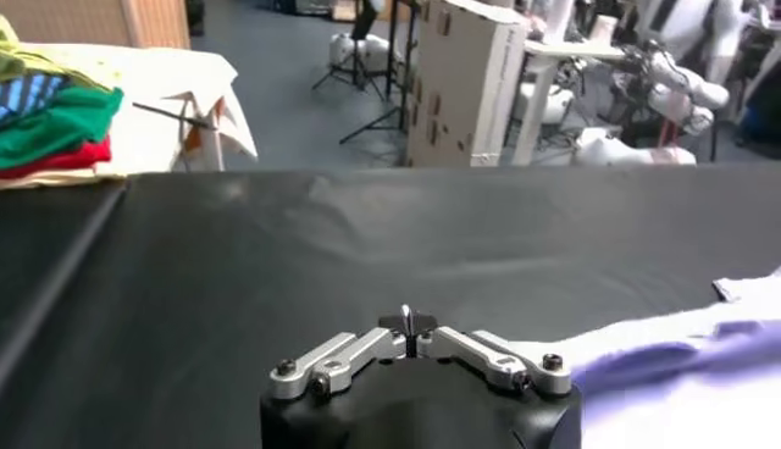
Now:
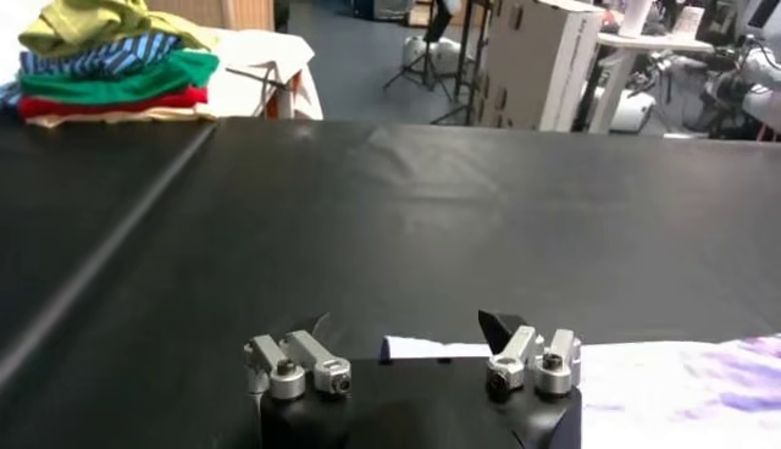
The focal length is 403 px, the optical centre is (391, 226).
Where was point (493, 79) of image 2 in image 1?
[426, 85]
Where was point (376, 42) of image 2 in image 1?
[301, 39]
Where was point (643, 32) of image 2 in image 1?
[565, 39]
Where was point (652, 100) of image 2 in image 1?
[571, 95]
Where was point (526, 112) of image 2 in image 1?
[462, 120]
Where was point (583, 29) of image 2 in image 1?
[512, 40]
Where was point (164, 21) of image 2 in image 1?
[42, 58]
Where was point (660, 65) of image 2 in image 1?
[578, 65]
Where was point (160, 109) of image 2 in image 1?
[48, 173]
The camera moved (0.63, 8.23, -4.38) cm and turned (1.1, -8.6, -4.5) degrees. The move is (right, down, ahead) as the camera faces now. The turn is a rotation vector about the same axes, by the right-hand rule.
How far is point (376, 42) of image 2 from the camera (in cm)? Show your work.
Match in image 1: (301, 39)
Lens distortion: small
Without the rotation = (301, 39) rotated by (-1.1, 8.6, 4.5) degrees = (377, 48)
Disparity in y = 48 - 42 = 6 px, too small to triangulate
Estimated depth ≈ 451.6 cm
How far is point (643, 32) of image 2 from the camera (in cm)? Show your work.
Match in image 1: (565, 39)
Lens distortion: small
Without the rotation = (565, 39) rotated by (-1.1, 8.6, 4.5) degrees = (656, 51)
Disparity in y = 51 - 32 = 19 px
Pixels from centre = 51 - 226 = -175 px
Depth = (focal length · move down - pixels from centre · move ahead) / disparity = (403 · 8.23 - (-175) · (-4.38)) / 19 = (3316.69 - 766.5) / 19 = 2550.19 / 19 = 134.2 cm
